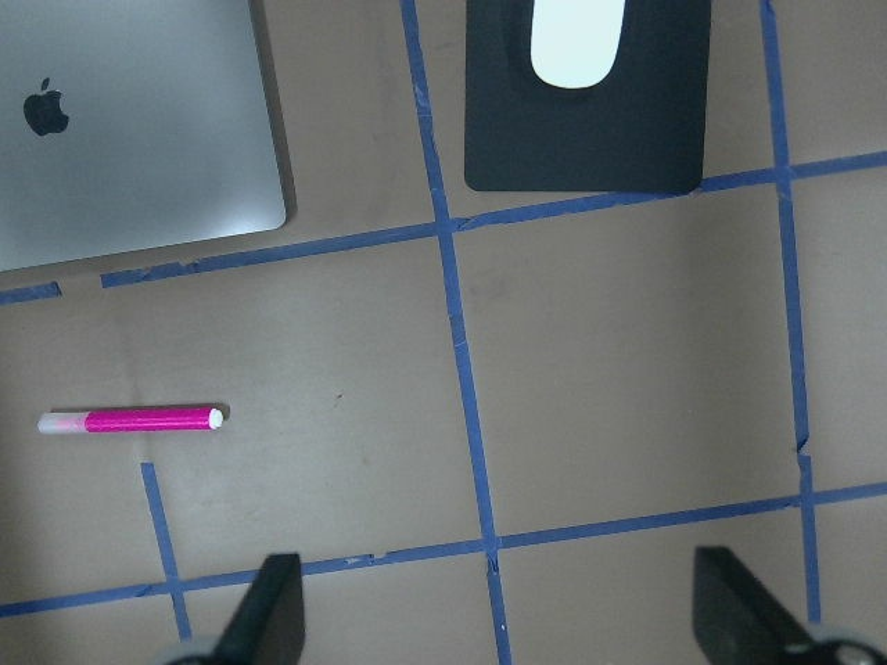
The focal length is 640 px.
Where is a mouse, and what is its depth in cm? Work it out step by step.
Position in the image: (574, 33)
Endpoints: (531, 45), (618, 45)
Span in the image = 618 - 531 = 87 px
Actual span ~ 5.8 cm
Distance from the camera = focal length * actual span / span in the image = 640 * 5.8 / 87 = 42.7 cm
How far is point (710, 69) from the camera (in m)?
0.438
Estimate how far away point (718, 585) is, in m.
0.133
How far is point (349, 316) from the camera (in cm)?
46.5
